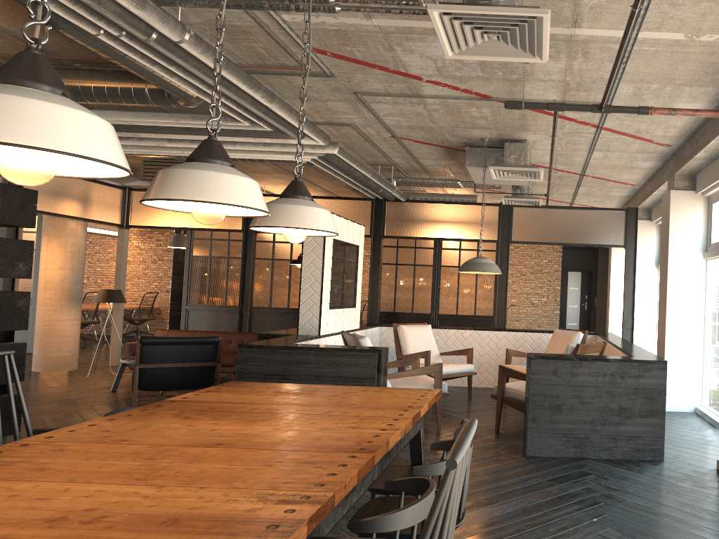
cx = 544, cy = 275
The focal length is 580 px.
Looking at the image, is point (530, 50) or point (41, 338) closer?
point (530, 50)

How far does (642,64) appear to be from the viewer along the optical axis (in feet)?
14.5

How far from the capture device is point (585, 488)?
4.04m

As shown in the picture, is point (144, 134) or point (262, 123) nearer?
point (262, 123)

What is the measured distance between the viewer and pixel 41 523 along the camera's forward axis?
126cm

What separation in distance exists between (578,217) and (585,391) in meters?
4.67

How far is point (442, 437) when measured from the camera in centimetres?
530

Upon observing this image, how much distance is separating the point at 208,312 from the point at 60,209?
2783 millimetres

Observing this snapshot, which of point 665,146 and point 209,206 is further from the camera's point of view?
point 665,146

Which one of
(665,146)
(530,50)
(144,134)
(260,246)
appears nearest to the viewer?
(530,50)

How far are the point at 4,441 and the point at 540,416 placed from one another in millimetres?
3995

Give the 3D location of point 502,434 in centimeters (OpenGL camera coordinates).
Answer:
(-40, -150, -553)

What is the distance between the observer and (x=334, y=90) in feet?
17.3

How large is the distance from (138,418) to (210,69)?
2.66m

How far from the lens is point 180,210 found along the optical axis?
196 centimetres

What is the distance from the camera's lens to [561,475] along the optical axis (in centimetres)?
432

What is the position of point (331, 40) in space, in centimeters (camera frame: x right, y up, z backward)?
(-154, 169, -420)

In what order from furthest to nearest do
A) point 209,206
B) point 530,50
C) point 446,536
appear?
point 530,50 → point 209,206 → point 446,536

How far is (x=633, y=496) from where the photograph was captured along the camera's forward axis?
12.9ft

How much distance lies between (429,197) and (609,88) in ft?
20.5

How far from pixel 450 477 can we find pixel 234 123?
5.10 m

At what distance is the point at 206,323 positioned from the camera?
10.0 metres

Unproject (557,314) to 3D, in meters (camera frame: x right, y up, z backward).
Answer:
(0.30, -0.91, -13.80)
